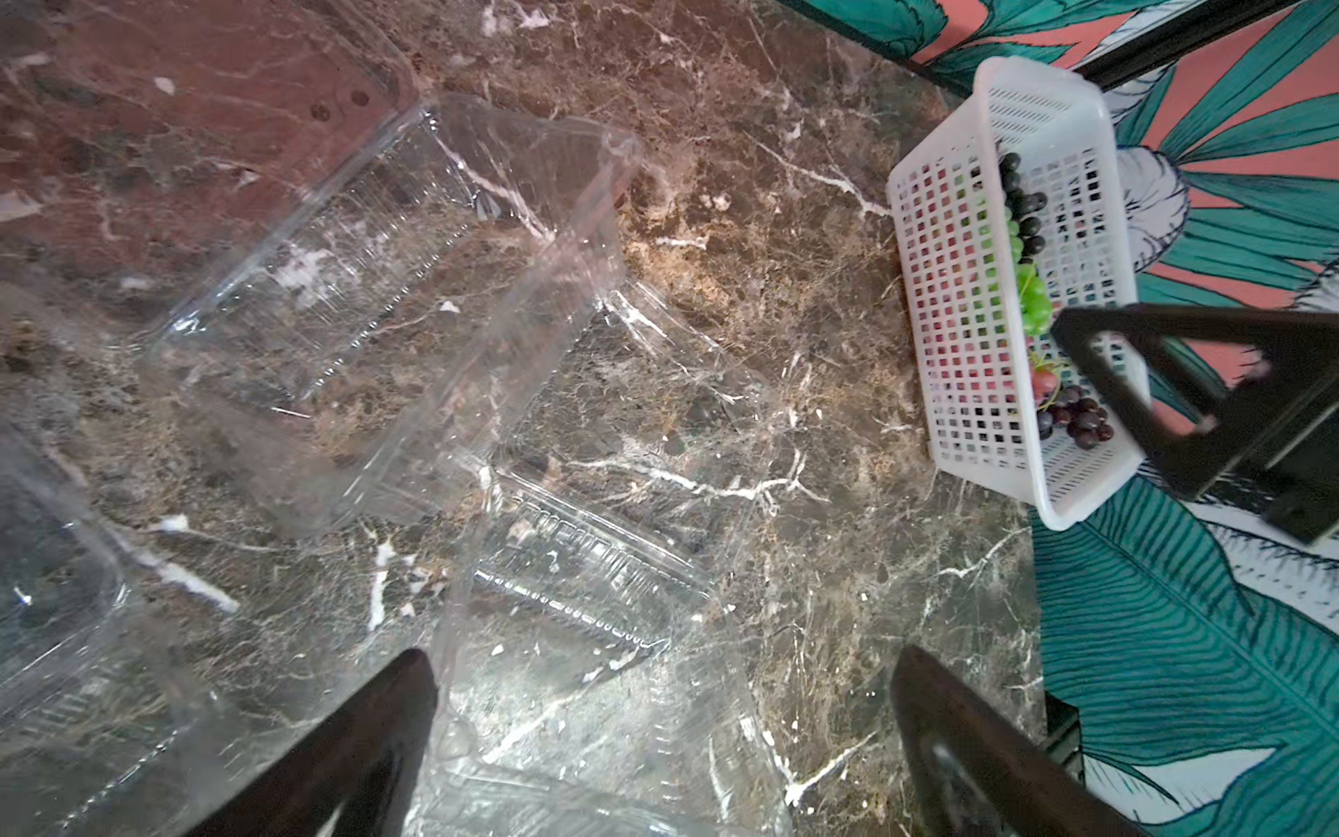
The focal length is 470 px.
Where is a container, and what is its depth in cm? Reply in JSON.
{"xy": [351, 370], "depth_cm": 22.7}
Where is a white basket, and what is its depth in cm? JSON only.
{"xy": [1034, 111], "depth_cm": 43.8}
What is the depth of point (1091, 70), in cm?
54.5
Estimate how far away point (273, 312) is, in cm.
21.4
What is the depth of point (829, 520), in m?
0.39
